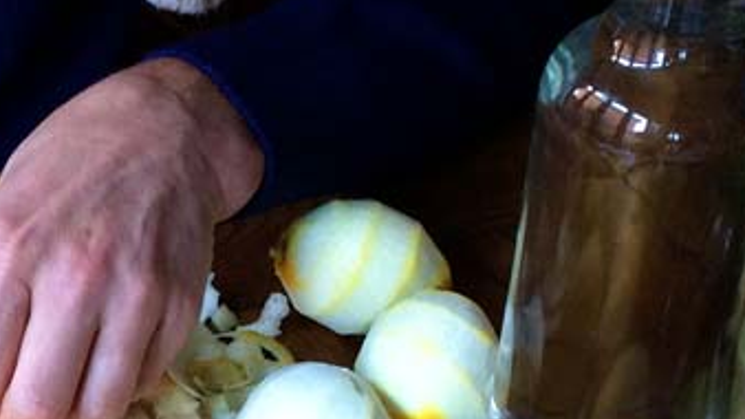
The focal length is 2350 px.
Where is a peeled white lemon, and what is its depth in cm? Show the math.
Pixel: (355, 263)
Endpoints: (276, 270), (441, 254)
Apparent size = sqrt((441 - 276)^2 + (270 - 254)^2) = 166 px
Actual size ≈ 6.3 cm
Depth = focal length * actual size / apparent size = 2350 * 6.3 / 166 = 89.2 cm
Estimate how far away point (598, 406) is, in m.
0.787
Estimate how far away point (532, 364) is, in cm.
79.2
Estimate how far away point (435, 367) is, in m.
0.833
